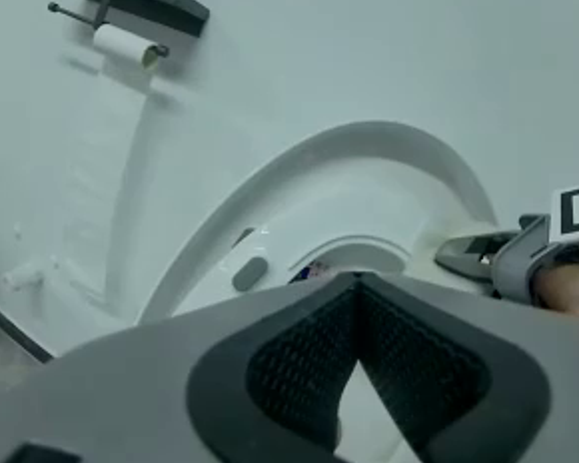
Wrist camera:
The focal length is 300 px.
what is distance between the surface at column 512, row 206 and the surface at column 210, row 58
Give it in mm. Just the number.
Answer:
575
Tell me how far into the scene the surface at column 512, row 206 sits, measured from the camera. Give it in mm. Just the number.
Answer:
438
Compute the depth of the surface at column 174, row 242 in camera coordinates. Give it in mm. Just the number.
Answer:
571
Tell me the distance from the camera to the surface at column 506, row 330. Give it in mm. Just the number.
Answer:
71
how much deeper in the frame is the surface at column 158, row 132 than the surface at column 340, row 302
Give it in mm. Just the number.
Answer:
395
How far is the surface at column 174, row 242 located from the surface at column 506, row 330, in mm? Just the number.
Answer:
566
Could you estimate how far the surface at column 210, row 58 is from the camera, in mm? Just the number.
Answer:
435
